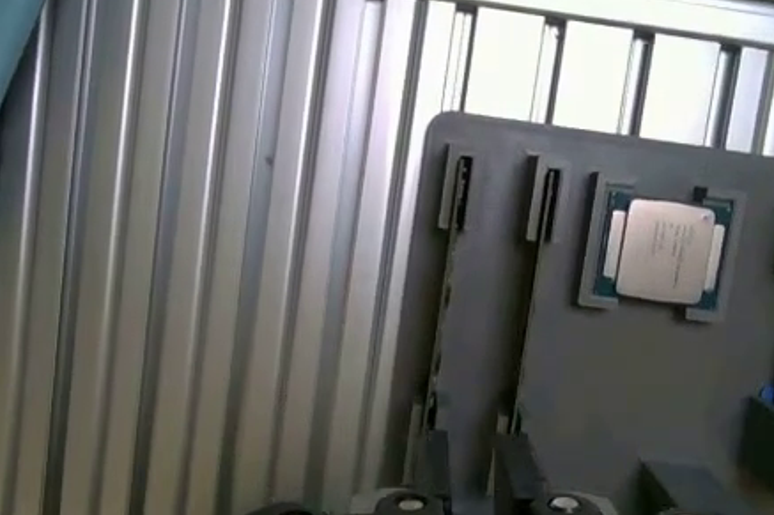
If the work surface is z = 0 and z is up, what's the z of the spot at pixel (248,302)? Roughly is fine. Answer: 0.00 meters
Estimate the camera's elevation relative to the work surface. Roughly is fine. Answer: 0.31 meters
